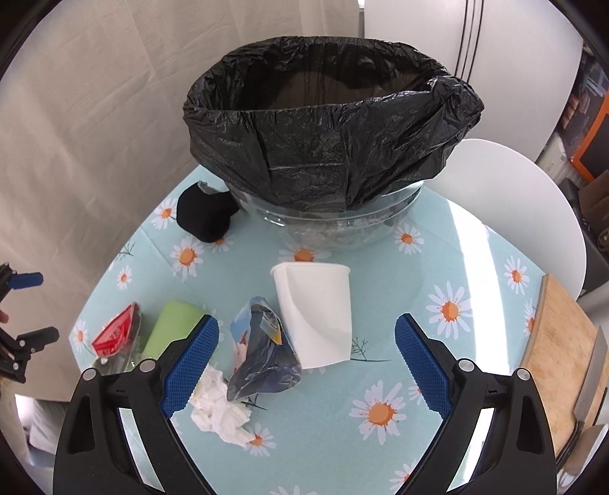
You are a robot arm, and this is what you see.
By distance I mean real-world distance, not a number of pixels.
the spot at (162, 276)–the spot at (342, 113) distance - 30.4 cm
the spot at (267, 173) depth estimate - 14.2 cm
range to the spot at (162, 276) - 28.6 cm
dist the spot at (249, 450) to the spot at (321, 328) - 16.9 cm
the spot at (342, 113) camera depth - 9.6 cm
